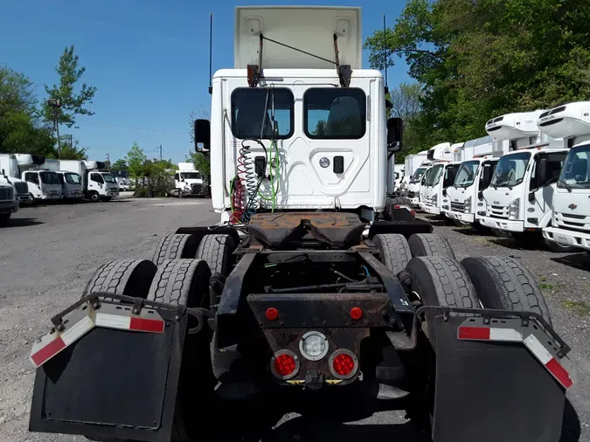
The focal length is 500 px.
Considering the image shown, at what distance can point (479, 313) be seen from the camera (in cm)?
253

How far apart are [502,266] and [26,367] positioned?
4.11 metres

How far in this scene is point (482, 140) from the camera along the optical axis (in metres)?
17.0

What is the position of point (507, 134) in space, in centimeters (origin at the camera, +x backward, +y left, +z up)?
(-1340, -565, 229)

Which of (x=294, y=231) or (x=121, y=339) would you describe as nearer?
(x=121, y=339)

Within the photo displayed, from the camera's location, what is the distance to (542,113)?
11.5 m

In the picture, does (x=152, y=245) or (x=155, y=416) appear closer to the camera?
(x=155, y=416)

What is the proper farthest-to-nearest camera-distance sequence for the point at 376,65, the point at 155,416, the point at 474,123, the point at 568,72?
1. the point at 376,65
2. the point at 474,123
3. the point at 568,72
4. the point at 155,416

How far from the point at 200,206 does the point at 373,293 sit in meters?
27.5

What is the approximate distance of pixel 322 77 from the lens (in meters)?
5.61

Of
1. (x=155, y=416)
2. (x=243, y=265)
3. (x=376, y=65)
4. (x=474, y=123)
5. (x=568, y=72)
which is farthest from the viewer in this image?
(x=376, y=65)

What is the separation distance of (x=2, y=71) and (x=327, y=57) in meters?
50.6

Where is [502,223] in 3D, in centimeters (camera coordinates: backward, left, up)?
(-1220, -502, -5)

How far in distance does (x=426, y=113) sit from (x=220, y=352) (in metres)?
34.3

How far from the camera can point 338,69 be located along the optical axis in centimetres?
555

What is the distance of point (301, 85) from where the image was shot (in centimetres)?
559

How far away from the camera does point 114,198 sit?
40312 mm

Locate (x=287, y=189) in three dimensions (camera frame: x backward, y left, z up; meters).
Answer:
(-5.62, 0.09, 0.35)

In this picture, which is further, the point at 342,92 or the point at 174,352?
the point at 342,92

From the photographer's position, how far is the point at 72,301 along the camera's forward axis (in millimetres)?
6809

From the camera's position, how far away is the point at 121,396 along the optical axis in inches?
101

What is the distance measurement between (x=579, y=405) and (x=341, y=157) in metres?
3.23

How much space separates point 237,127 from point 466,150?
1456 cm
